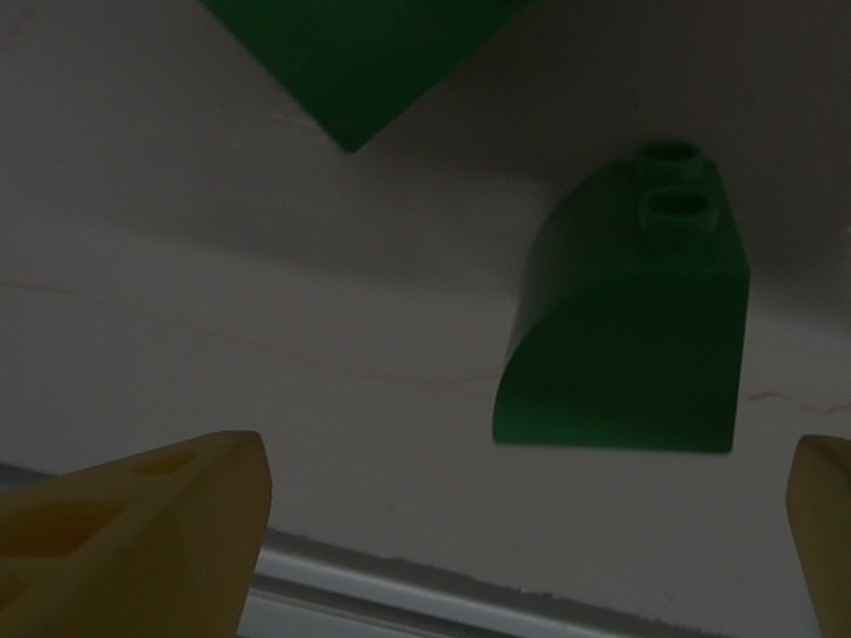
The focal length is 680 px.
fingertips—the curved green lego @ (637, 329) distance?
About 0.028 m

